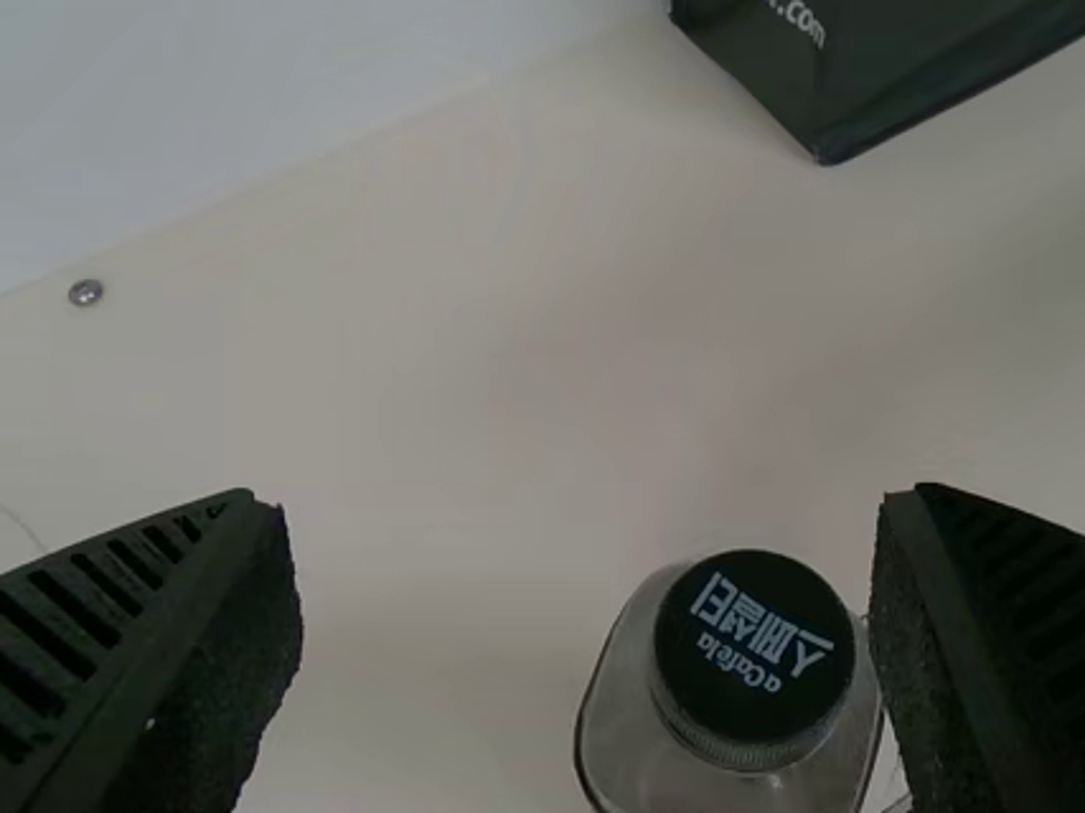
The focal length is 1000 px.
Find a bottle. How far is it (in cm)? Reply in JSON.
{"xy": [727, 788], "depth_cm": 19.4}
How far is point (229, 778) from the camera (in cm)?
10.0
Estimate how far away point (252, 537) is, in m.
0.11
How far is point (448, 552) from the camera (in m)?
0.37
